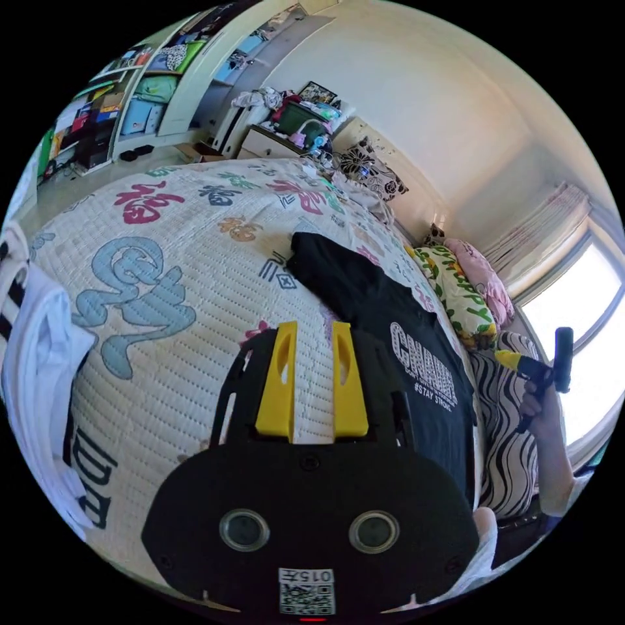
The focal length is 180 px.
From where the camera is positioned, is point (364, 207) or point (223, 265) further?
point (364, 207)

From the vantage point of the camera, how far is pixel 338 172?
1.010 metres

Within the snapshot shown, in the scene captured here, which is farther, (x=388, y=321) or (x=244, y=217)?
(x=388, y=321)

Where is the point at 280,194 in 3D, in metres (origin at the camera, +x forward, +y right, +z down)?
(0.344, -0.081, -0.274)

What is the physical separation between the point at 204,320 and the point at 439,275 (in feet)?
4.461

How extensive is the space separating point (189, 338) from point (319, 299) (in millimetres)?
181

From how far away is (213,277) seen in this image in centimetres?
18.4

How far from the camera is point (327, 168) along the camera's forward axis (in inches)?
39.49

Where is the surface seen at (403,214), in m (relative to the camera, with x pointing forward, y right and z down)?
(1.537, 0.871, -1.044)

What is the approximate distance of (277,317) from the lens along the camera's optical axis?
206mm

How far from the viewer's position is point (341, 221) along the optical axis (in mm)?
554

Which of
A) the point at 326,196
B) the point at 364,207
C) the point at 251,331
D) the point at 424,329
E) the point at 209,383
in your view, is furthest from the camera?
the point at 364,207

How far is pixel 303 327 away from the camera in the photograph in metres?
0.223

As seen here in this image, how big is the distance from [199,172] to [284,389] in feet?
1.543

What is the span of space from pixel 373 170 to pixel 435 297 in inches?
43.16

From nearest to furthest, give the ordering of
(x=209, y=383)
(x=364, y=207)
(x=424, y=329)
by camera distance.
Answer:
(x=209, y=383) < (x=424, y=329) < (x=364, y=207)

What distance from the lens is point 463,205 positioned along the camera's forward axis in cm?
133.2

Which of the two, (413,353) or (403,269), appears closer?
(413,353)

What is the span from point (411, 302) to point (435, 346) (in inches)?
6.04

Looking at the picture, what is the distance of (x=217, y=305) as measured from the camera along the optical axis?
0.563 ft

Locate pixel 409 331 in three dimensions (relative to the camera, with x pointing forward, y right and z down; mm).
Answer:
(406, 225, 30)

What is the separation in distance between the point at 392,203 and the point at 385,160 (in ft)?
1.427

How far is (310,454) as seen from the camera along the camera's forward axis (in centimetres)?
4.8
